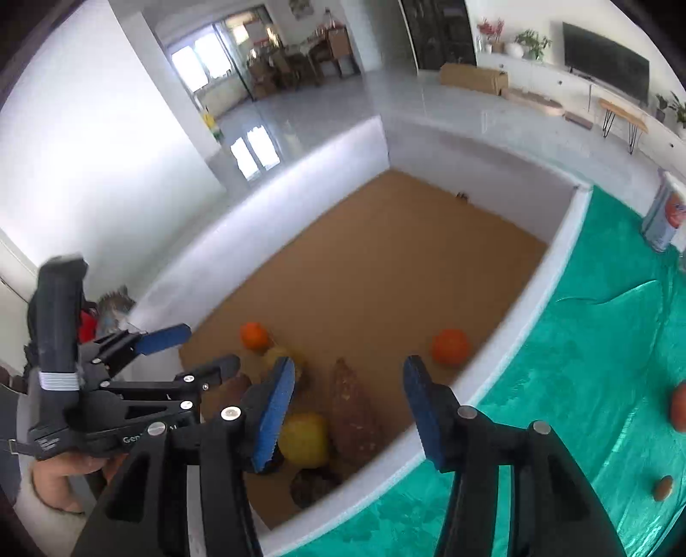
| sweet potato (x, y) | (353, 405) |
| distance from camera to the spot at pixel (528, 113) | 53.8 inches |
